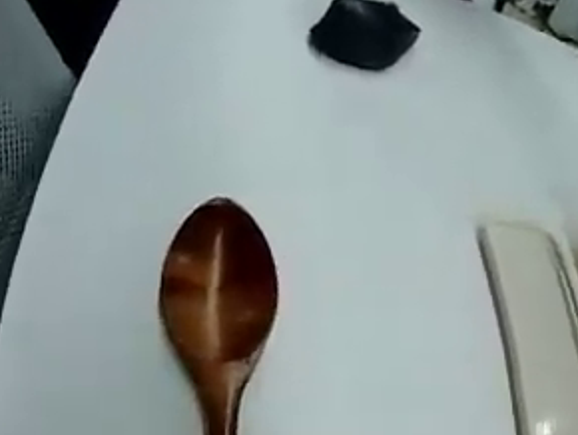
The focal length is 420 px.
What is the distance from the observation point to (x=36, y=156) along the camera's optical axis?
194 millimetres

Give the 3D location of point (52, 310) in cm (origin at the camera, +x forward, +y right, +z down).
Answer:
(13.2, -8.4, 3.2)

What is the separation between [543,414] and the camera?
0.14m

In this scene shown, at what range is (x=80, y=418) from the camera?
11.1 centimetres

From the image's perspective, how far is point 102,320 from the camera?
0.13 meters

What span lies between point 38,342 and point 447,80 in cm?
30.2

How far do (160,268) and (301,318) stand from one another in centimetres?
5.6

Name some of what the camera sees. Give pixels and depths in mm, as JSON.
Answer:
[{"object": "wooden spoon", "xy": [220, 310], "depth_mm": 135}]

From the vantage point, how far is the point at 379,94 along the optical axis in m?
0.25

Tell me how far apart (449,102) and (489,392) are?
0.19 metres

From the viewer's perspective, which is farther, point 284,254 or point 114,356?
point 284,254

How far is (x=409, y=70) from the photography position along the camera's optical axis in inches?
11.18

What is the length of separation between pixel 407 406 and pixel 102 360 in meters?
0.11

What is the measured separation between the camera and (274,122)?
0.706 feet

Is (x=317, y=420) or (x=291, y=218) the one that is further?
(x=291, y=218)

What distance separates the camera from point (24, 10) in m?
0.18

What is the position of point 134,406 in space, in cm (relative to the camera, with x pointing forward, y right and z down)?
(11.8, -4.8, 6.0)

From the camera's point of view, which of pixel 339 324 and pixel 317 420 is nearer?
pixel 317 420
